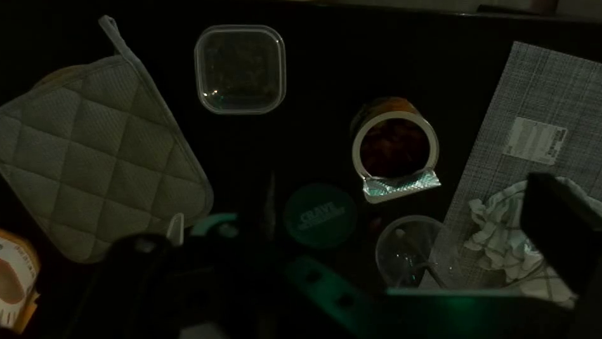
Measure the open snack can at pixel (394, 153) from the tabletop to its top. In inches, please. 3.0 in
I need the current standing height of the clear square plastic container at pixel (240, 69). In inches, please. 1.0 in
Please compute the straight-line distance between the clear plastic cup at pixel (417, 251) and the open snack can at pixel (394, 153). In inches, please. 5.8 in
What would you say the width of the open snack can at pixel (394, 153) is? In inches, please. 3.4 in
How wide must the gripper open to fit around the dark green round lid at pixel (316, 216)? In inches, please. 3.4 in
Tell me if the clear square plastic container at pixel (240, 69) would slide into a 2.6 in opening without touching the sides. no
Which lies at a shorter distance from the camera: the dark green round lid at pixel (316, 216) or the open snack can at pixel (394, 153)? the open snack can
